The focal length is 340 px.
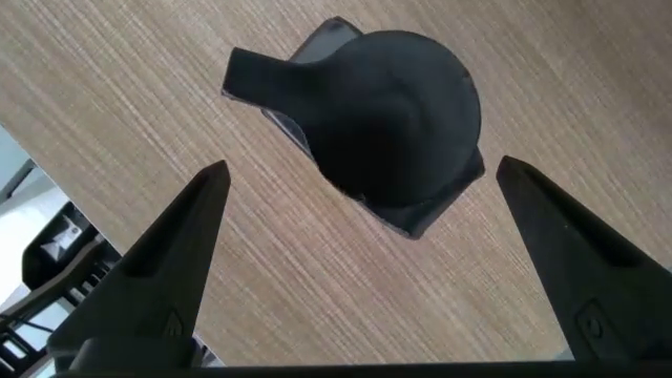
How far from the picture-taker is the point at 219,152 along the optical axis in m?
0.19

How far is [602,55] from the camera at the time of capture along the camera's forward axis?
18.5cm

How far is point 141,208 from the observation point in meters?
0.20

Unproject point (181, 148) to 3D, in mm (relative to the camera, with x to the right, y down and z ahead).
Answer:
(-88, -22, 194)

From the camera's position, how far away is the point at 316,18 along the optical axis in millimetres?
186

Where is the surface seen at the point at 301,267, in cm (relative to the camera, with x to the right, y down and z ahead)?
(-2.0, 4.6, 19.8)

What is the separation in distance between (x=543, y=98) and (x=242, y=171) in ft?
0.56

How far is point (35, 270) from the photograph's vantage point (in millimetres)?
752

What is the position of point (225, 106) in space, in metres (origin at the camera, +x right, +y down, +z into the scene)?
(-0.062, -0.045, 0.191)

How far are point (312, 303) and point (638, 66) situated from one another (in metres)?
0.22

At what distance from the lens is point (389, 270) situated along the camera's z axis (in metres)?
0.20

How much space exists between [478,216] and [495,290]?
4.4 centimetres

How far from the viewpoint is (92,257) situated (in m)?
0.72

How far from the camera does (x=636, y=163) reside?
0.19m

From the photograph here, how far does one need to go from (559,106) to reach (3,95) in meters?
0.31

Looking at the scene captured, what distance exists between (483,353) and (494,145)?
0.396ft

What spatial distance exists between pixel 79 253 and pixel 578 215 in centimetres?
90.4

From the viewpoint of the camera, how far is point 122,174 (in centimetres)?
19.6
